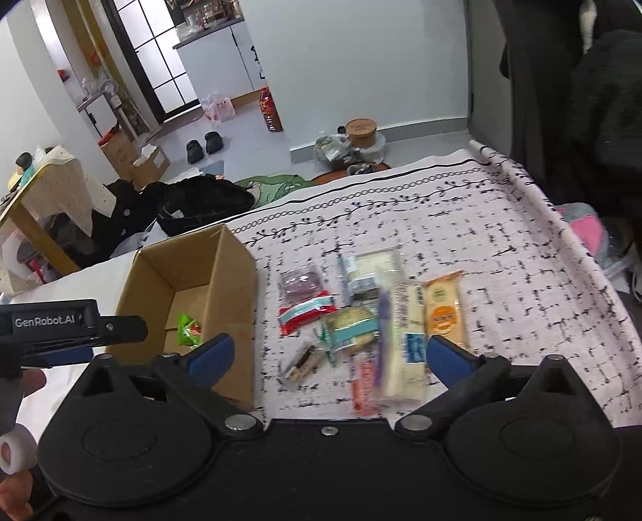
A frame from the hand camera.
**Question:** Tell me how far into the scene the patterned cloth near column 501, row 256 sits, measured from the camera. Give it in mm. Just the number.
**Answer:** 314

**Question:** For my depth test, please say which of the spot at pixel column 230, row 227 and the spot at pixel column 480, row 383 is the farther object.
**Answer:** spot at pixel column 230, row 227

**Question:** what is distance of the spot at pixel column 451, row 397 to the camera
Give it in mm. Just the number.
**Answer:** 66

**Question:** If you measured from the camera, would the spot at pixel column 340, row 461 or the spot at pixel column 120, row 101 be closer?
**Answer:** spot at pixel column 340, row 461

